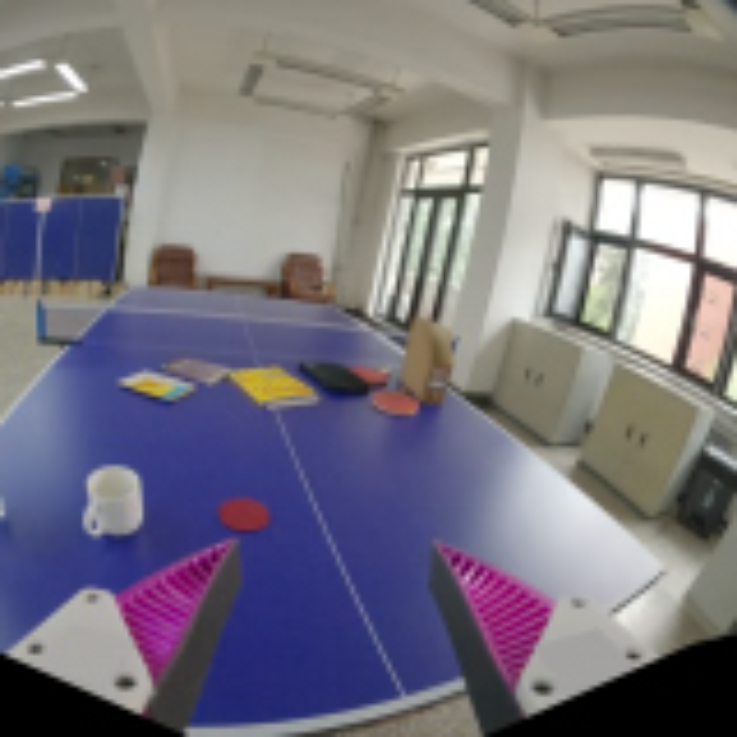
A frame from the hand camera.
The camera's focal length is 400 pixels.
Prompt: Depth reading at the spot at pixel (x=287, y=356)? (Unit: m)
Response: Approximately 1.62 m.

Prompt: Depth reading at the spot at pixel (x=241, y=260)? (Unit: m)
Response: Approximately 6.47 m.

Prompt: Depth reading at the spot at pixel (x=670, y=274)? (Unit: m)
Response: Approximately 3.12 m.

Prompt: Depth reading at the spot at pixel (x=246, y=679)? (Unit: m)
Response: Approximately 0.35 m.

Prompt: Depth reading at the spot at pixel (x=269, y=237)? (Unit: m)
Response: Approximately 6.52 m.

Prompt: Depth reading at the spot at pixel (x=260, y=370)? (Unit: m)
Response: Approximately 1.36 m.

